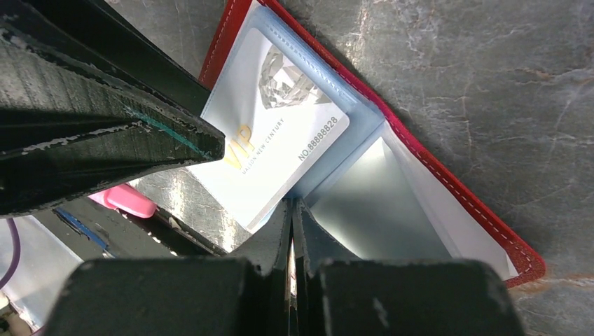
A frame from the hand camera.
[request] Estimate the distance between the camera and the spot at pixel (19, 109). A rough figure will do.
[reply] Its depth is about 9 centimeters.
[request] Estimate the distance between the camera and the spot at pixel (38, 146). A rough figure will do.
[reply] Its depth is about 9 centimeters.
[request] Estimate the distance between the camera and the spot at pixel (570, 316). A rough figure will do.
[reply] Its depth is about 11 centimeters.
